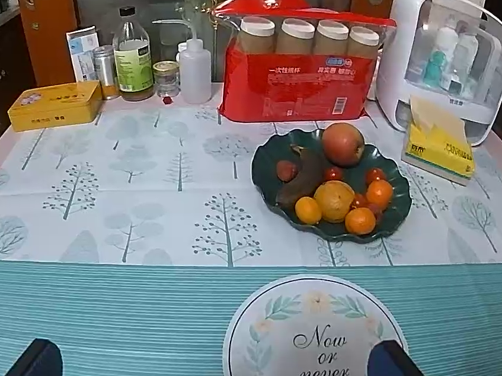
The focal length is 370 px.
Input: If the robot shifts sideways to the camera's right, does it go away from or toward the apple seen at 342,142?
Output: toward
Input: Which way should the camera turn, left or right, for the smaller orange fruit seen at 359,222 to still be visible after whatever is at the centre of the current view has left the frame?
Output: right
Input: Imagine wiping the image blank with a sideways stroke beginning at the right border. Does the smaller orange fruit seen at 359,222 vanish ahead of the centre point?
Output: yes
